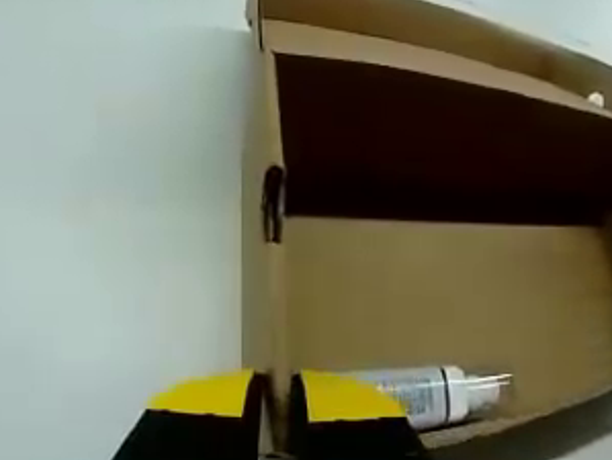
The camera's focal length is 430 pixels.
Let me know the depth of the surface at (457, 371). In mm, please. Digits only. 186
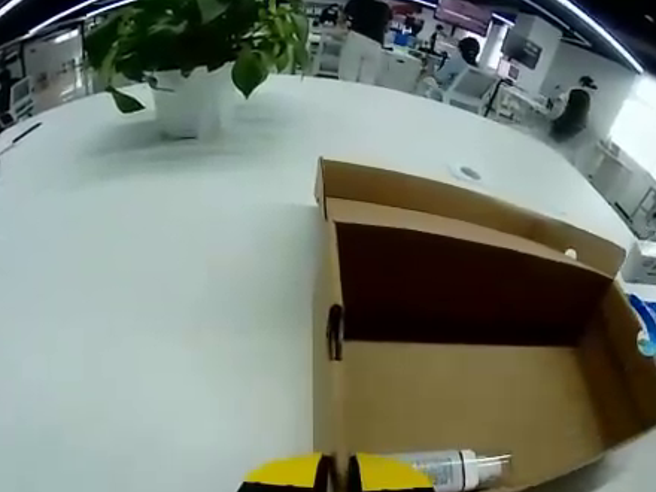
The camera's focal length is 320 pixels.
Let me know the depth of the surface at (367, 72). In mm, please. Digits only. 2437
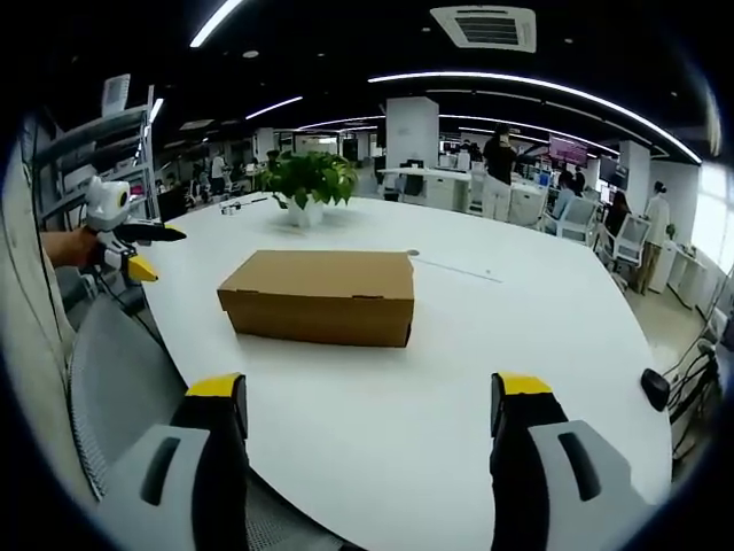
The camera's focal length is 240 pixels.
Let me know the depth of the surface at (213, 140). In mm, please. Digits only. 4868
